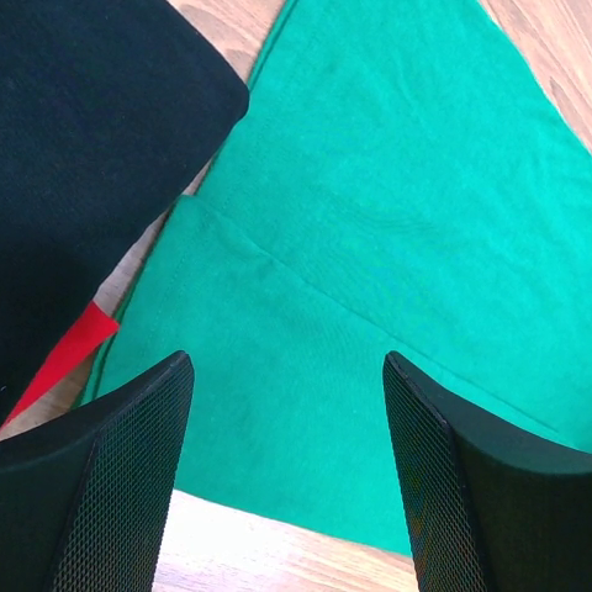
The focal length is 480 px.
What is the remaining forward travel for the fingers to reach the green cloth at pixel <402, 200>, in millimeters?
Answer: Still 144 mm.
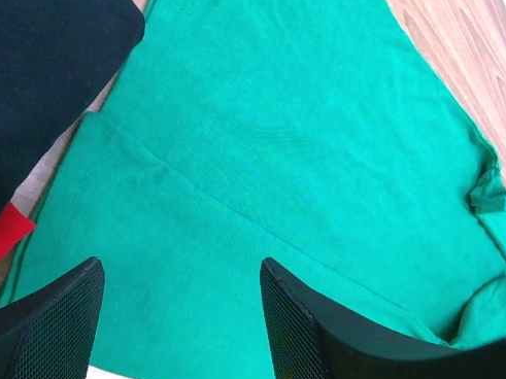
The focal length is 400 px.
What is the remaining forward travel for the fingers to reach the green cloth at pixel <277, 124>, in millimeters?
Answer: Still 142 mm.
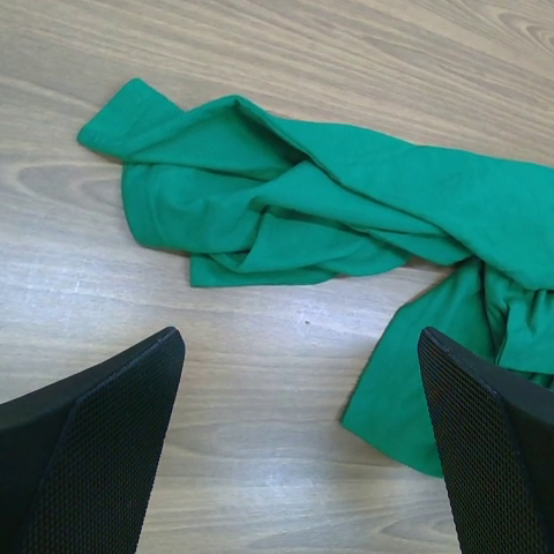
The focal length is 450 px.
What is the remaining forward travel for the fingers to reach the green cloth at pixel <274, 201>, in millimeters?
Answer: Still 147 mm.
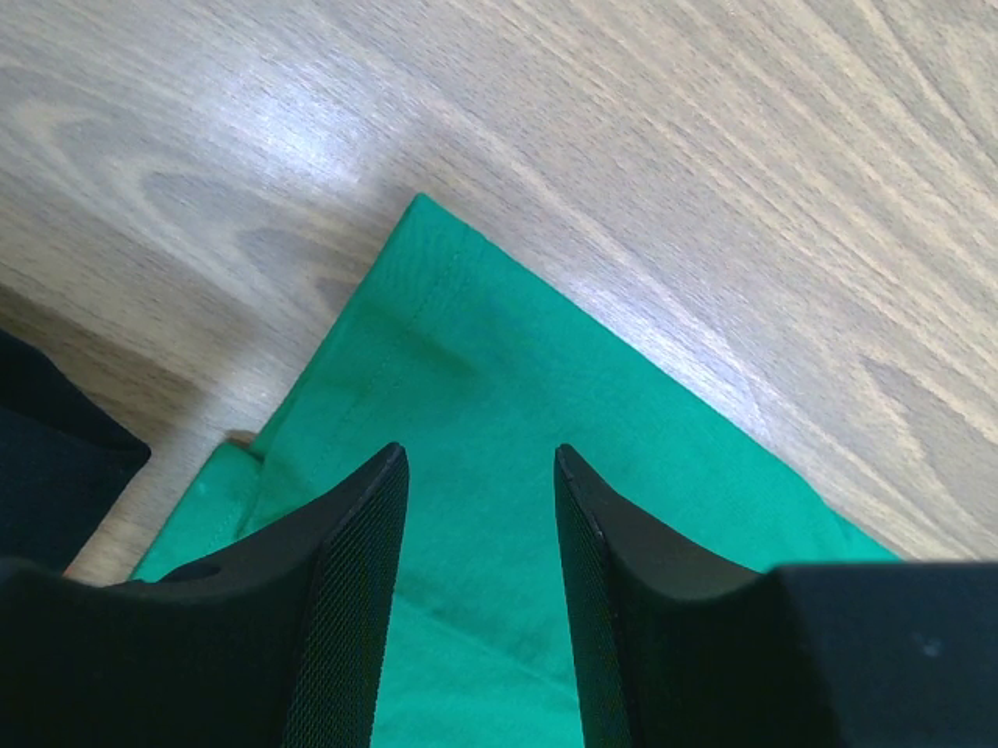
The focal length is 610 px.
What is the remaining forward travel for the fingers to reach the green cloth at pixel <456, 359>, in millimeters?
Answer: Still 39 mm.
